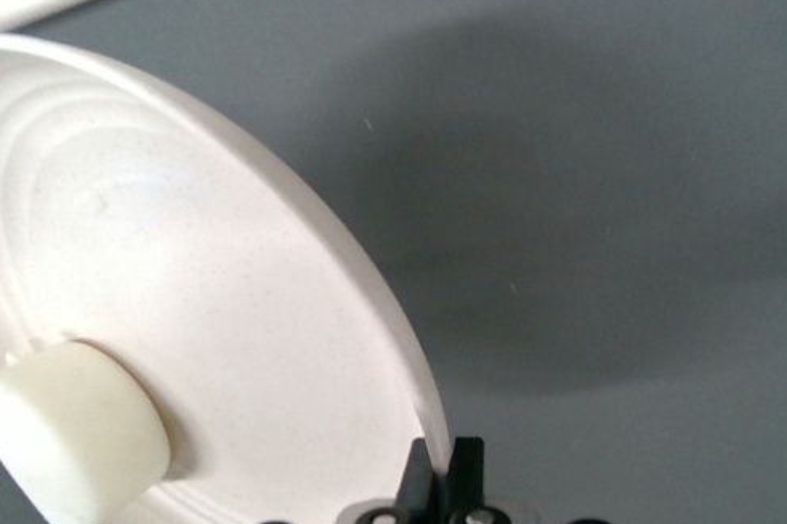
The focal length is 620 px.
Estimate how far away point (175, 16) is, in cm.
28.4
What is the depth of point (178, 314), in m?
0.175
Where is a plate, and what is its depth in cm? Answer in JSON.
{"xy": [199, 233], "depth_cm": 15.7}
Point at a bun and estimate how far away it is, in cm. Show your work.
Position in the image: (72, 436)
Edge pixels: (21, 357), (130, 502)
Size in pixels = sqrt((130 - 21)**2 + (502 - 357)**2) = 181 px
Actual size ~ 5.3 cm
Depth = focal length * actual size / size in pixels = 620 * 5.3 / 181 = 18.2 cm
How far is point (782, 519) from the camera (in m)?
0.383
